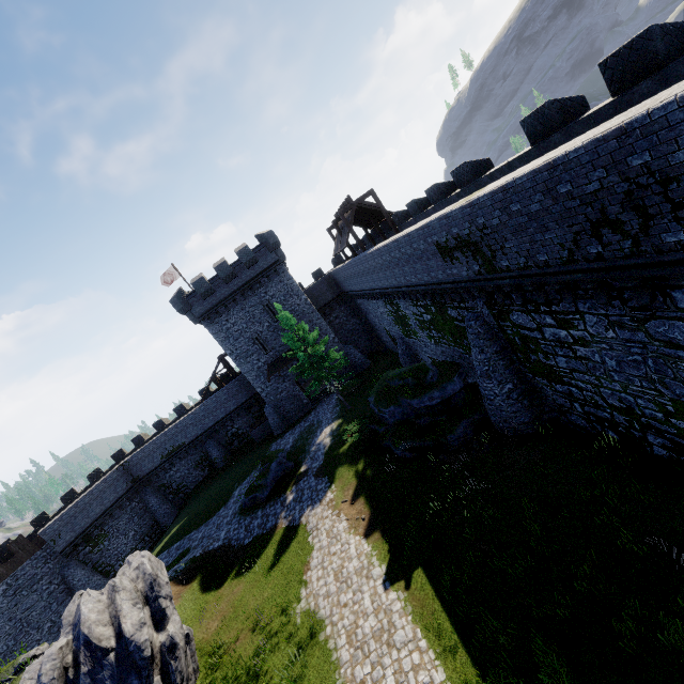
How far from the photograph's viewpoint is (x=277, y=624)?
567 inches

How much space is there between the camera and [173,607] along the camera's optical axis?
44.2 ft

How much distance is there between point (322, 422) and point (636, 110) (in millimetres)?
28105

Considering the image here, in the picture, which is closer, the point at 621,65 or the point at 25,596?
the point at 621,65

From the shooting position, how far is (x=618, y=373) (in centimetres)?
995

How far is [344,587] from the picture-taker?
14102 millimetres

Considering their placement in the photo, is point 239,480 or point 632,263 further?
point 239,480

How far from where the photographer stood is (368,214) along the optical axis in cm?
2645

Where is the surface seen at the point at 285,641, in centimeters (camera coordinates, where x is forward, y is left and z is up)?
(1332, 219, -1168)

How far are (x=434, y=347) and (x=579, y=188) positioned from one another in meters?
17.3

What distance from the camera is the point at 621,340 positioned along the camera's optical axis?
9055 millimetres

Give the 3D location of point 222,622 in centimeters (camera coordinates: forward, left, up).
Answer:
(1612, 562, -1323)

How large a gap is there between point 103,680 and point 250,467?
2089 centimetres

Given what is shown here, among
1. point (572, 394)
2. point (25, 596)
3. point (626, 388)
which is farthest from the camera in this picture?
point (25, 596)

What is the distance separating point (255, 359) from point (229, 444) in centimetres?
1144

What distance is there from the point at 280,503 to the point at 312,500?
3.16 meters

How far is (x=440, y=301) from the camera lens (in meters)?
17.7

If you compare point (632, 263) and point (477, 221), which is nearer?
point (632, 263)

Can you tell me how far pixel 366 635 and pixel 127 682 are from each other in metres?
7.77

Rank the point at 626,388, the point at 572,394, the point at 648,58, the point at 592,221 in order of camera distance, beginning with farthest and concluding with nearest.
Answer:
the point at 572,394
the point at 626,388
the point at 648,58
the point at 592,221

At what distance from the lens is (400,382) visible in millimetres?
20625

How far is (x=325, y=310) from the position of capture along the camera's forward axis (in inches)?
1513

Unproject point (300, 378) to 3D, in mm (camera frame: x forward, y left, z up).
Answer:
(44062, 5301, -4750)
